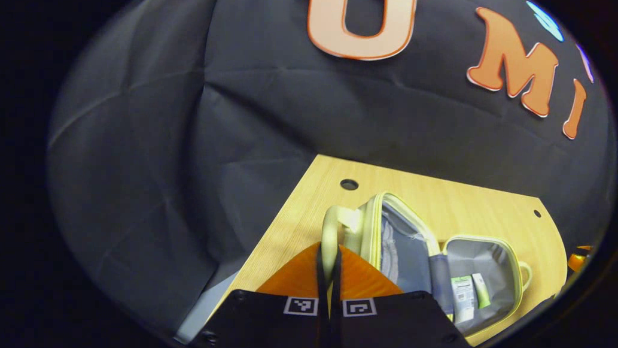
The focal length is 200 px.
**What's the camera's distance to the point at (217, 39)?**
Roughly 44.3 cm.

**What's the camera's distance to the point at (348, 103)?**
Roughly 53.7 cm.

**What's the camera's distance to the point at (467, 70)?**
Roughly 30.9 cm.

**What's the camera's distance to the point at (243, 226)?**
Roughly 82.7 cm.

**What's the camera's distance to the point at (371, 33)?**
Roughly 35.5 cm.

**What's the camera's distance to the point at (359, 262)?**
Roughly 11.0 cm.

